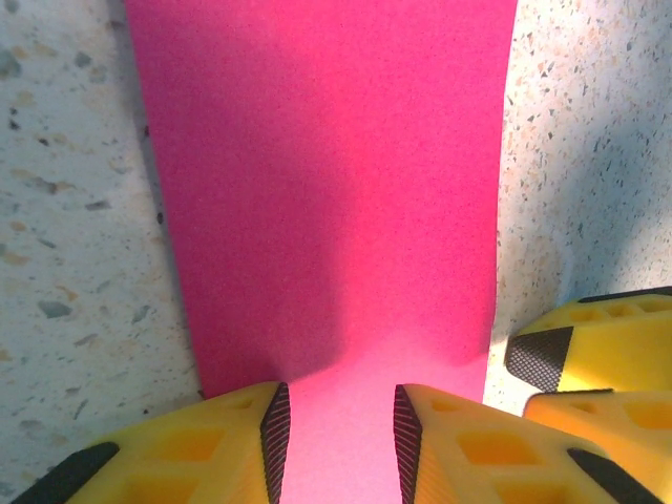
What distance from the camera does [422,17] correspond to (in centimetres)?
9.1

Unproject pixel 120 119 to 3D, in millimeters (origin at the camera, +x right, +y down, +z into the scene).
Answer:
(-33, -20, 62)

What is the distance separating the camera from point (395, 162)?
0.096 m

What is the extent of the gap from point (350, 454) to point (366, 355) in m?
0.030

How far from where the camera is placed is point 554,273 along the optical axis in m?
0.159

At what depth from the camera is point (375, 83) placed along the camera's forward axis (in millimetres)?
88

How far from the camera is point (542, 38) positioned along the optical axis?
11.8 centimetres

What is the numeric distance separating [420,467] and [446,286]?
0.199ft

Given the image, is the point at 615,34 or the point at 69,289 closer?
the point at 69,289

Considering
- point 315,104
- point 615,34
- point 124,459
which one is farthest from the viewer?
point 615,34

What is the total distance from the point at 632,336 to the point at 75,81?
167 millimetres

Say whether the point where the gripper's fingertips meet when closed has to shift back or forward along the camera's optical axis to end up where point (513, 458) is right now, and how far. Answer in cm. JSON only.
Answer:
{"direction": "back", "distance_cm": 3.0}

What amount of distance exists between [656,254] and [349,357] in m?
0.214

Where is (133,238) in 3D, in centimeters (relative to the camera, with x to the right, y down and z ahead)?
(-3.4, -0.2, 6.8)

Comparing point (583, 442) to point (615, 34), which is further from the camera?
point (615, 34)

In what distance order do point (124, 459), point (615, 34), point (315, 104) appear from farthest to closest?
1. point (615, 34)
2. point (315, 104)
3. point (124, 459)

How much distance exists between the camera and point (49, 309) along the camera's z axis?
0.063m

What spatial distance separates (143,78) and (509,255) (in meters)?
0.118

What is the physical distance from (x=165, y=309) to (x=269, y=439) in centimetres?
3.0

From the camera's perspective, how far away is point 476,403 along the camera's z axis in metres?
0.077

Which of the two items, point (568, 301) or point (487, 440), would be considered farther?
point (568, 301)

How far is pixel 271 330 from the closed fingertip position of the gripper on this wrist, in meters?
0.024

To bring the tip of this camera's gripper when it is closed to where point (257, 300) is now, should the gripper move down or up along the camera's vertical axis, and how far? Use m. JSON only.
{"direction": "up", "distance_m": 0.024}

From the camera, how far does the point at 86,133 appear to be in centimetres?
6.0

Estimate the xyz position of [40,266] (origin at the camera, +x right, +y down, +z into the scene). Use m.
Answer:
(-0.045, 0.002, 0.061)

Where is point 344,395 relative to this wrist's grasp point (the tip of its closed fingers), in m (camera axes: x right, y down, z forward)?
(0.001, 0.003, 0.013)

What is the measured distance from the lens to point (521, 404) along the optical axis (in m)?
0.171
